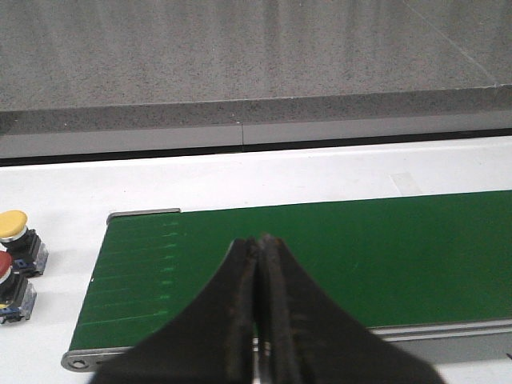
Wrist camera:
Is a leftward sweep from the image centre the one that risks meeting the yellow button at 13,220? yes
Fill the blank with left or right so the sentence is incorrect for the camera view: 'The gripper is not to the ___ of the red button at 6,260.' right
